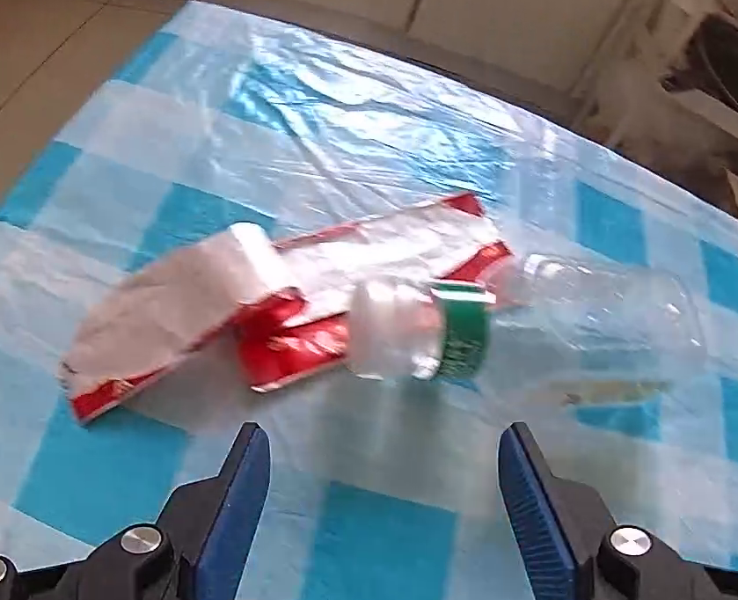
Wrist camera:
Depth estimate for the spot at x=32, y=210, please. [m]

Around 0.222 meters

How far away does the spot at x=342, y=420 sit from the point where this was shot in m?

Around 0.216 meters

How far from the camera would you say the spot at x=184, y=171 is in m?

Around 0.257 meters

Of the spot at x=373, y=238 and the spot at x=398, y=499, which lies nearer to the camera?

The spot at x=398, y=499

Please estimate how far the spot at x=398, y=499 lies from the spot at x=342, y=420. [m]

Around 0.039 meters

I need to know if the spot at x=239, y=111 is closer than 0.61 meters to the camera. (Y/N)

Y

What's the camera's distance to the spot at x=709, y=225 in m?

Around 0.355 meters

